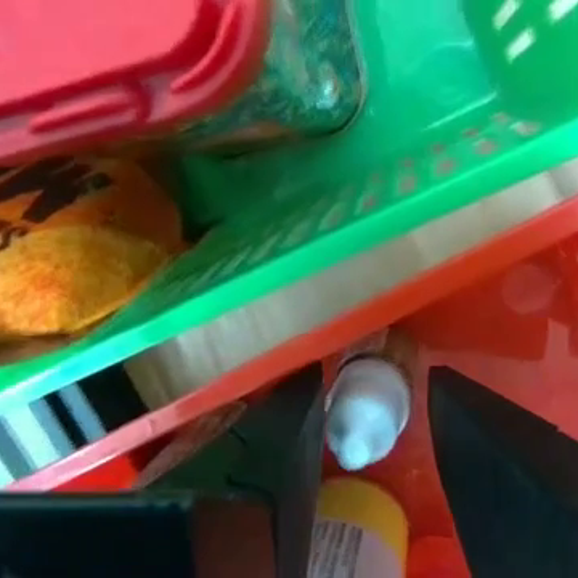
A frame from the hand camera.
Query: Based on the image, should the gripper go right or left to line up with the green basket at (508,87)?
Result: Right.
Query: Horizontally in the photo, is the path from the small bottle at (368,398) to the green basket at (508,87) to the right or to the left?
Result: Right.
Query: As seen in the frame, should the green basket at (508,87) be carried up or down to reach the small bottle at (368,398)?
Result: Down.
